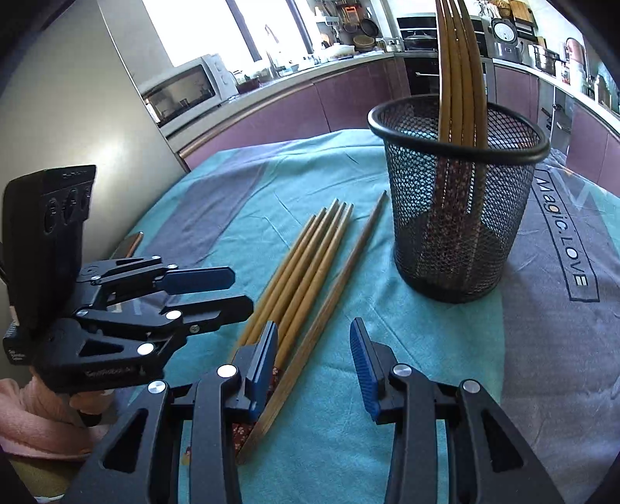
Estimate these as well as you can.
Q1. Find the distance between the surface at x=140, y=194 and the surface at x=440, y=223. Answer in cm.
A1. 56.8 cm

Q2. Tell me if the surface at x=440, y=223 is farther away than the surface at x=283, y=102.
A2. no

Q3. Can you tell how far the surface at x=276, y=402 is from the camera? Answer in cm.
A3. 12.1 cm

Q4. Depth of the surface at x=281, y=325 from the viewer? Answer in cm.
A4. 15.1 cm

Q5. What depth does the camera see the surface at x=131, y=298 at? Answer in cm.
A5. 14.1 cm

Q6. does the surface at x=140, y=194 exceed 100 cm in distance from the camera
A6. no

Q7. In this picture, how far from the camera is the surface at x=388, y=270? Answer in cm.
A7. 15.8 cm

